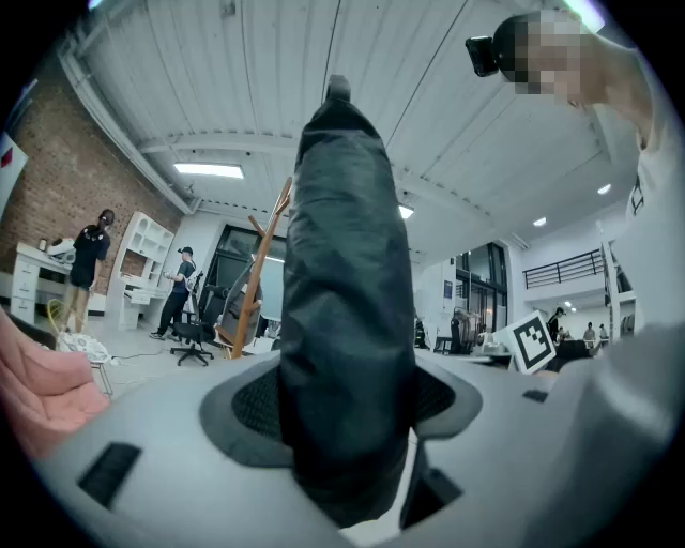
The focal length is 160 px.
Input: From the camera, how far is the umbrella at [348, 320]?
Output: Roughly 7.0 cm
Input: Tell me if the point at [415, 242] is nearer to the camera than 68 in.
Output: No
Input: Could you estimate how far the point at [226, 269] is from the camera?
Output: Roughly 282.6 cm
